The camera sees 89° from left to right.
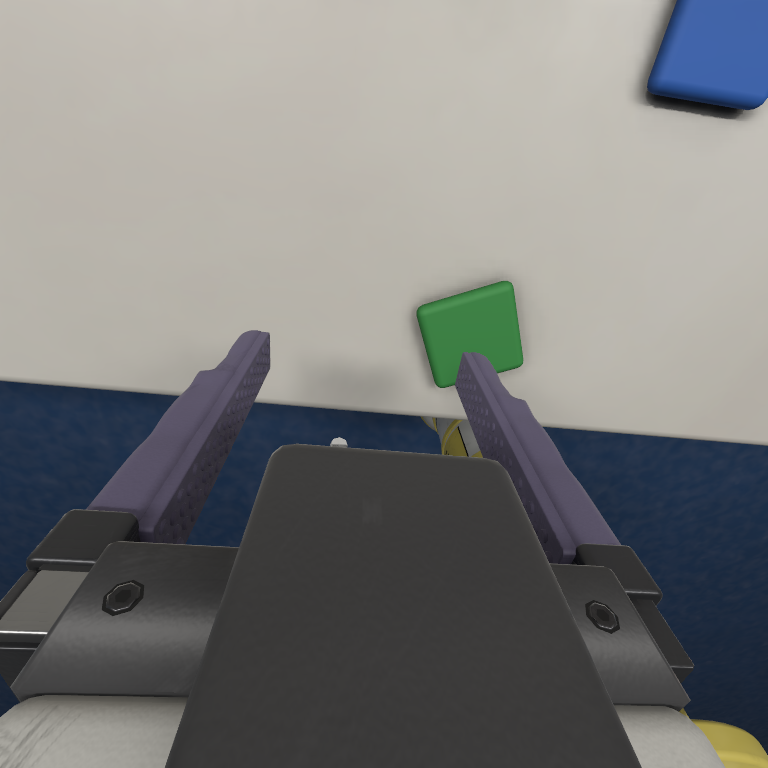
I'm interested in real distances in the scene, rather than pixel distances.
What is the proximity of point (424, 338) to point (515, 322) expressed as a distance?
0.169 feet

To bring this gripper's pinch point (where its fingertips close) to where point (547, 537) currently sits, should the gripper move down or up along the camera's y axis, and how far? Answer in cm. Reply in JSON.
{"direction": "down", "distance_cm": 4.5}

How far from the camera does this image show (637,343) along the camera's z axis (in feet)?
0.79

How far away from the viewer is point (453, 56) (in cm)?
16.9

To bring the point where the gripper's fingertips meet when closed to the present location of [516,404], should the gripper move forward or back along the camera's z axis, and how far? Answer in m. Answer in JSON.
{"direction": "back", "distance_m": 0.037}

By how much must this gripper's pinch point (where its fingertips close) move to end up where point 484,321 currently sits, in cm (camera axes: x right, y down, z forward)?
(6.4, -2.4, 5.0)

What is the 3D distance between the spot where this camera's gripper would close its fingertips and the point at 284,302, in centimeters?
7.8

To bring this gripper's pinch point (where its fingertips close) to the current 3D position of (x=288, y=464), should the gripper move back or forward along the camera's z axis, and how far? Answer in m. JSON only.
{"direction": "back", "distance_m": 0.122}

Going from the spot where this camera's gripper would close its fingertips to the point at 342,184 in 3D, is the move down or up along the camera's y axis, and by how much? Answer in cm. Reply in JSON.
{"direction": "up", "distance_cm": 8.7}

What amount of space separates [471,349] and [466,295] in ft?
0.10

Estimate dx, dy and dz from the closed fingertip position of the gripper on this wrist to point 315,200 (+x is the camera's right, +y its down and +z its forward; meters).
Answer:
(-0.027, -0.081, 0.026)

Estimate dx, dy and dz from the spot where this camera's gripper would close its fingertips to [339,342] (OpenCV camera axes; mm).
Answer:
(-19, -14, 64)

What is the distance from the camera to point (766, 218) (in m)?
0.21

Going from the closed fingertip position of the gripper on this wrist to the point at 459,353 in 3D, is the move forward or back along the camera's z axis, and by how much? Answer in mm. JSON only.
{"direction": "forward", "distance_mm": 59}

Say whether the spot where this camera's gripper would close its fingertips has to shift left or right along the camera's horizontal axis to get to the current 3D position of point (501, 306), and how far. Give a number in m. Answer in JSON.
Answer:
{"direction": "right", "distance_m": 0.072}

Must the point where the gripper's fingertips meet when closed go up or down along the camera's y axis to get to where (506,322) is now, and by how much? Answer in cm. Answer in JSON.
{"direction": "up", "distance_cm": 2.4}

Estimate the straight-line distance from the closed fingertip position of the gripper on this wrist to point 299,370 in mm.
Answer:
85

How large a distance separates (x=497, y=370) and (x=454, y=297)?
5.3 cm

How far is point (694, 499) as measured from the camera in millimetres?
1380

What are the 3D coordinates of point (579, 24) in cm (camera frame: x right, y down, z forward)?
(8.3, -15.2, 16.5)
